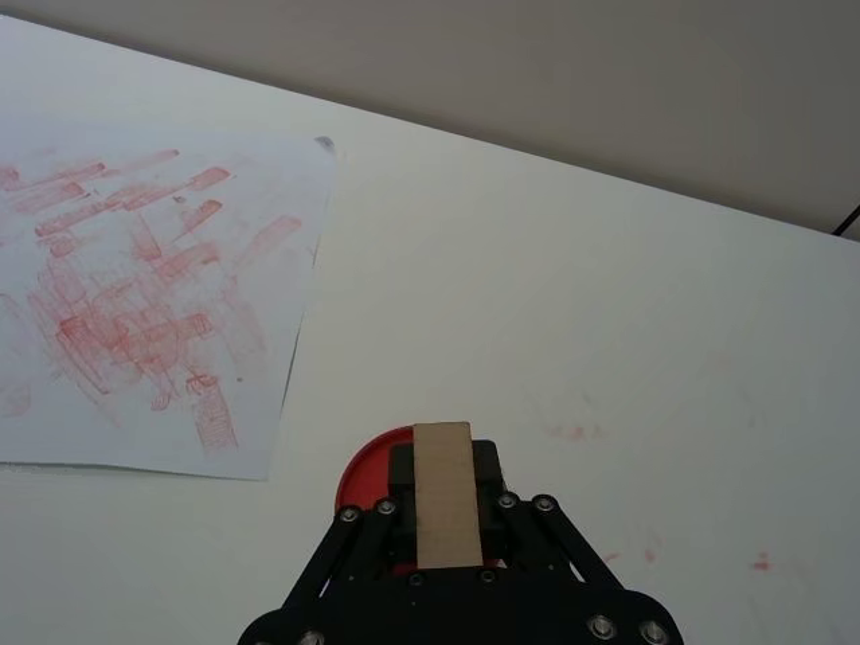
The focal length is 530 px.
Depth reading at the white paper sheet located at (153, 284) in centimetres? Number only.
24.7

